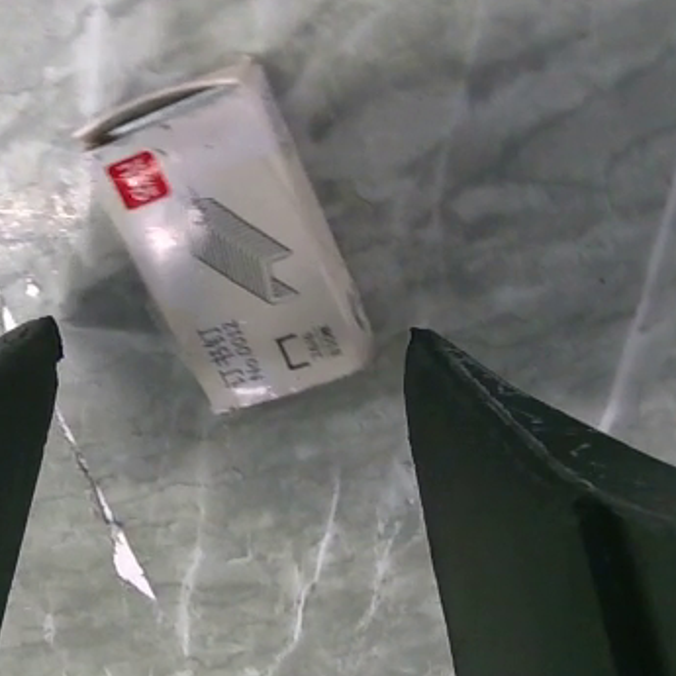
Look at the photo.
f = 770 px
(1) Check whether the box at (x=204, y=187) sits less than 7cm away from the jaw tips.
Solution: Yes
